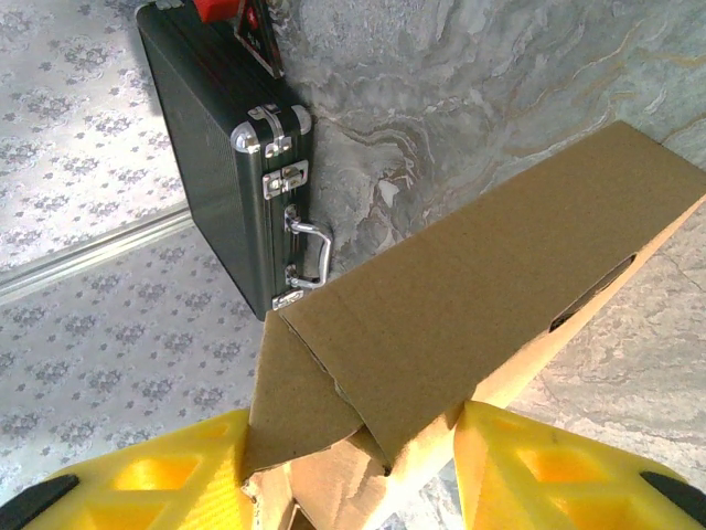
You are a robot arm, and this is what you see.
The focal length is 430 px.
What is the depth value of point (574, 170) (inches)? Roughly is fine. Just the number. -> 5
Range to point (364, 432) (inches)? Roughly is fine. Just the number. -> 3
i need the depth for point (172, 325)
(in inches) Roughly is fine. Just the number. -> 31
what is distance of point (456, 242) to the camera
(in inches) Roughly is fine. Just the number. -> 4
